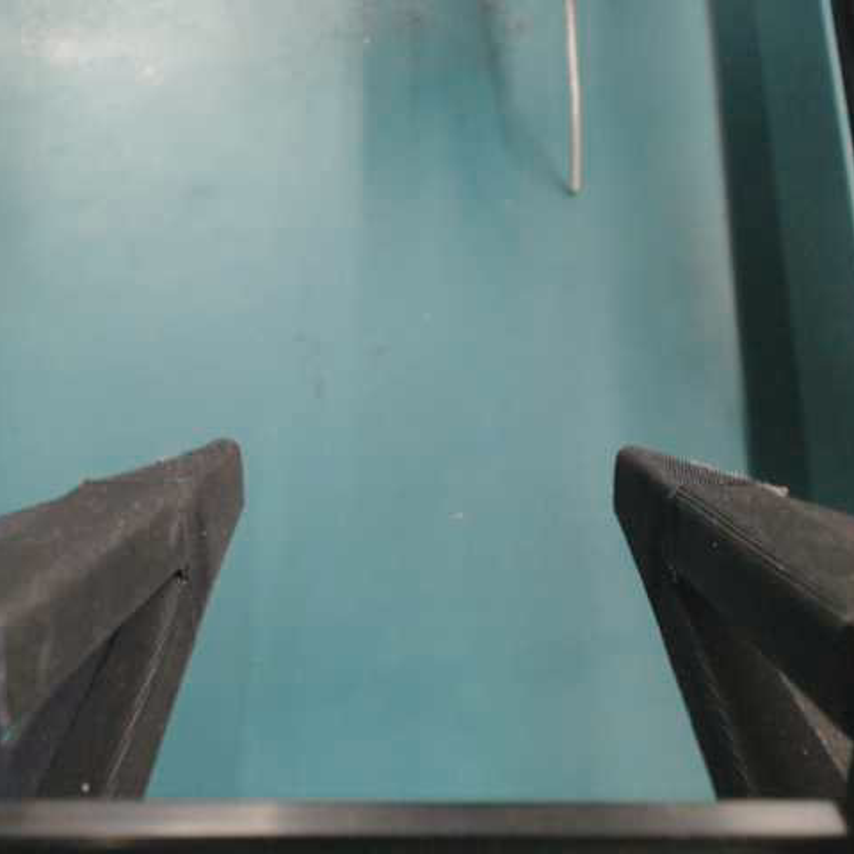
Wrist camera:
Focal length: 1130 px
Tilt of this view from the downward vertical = 24 degrees
